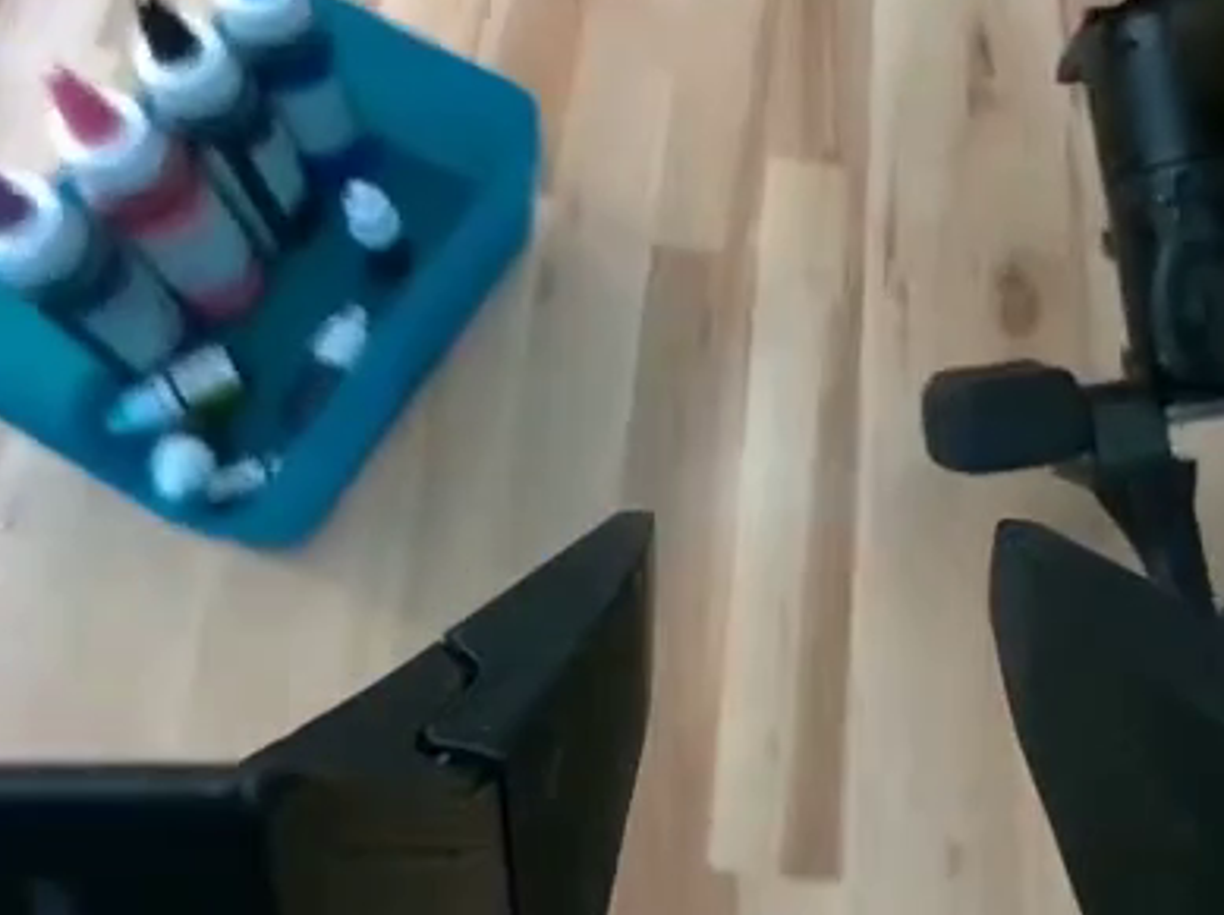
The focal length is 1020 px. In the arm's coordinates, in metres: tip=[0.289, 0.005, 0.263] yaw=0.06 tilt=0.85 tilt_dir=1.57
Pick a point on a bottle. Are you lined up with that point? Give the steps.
Bottle: at (39, 243)
Where the gripper would land if lowered vertically: (730, 832)
Gap right in the image ≈ -0.211 m
Gap up in the image ≈ 0.148 m
Image right, in the arm's axes = (cos(yaw), sin(yaw)) = (cos(0.06), sin(0.06)) = (0.998, 0.060)
Image up, in the arm's axes = (-sin(yaw), cos(yaw)) = (-0.060, 0.998)
Move = gap right · image right + gap up · image up = -0.211 · (0.998, 0.060) + 0.148 · (-0.060, 0.998) = (-0.219, 0.135) m
Goal = tip + move = (0.289, 0.005) + (-0.219, 0.135) = (0.070, 0.140) m
Distance to move = √((-0.219)² + 0.135²) = 0.257 m
Lined up (within 0.02 m)? 0.257 ≥ 0.02, so no
